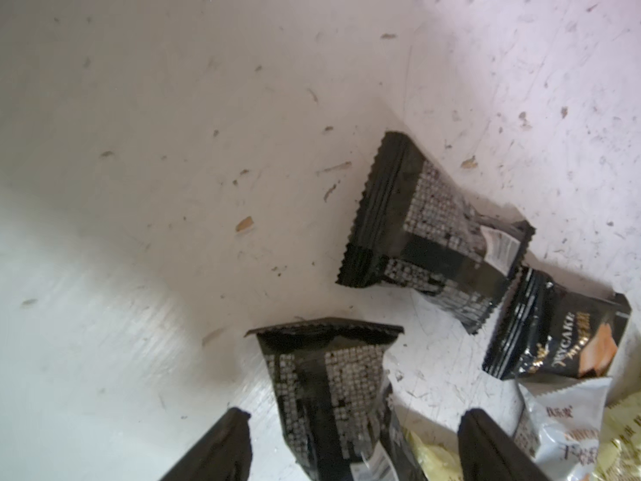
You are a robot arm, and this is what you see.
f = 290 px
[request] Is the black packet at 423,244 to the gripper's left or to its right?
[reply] right
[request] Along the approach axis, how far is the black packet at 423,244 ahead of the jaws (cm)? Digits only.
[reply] 2.7
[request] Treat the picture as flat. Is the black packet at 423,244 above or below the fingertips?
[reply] above
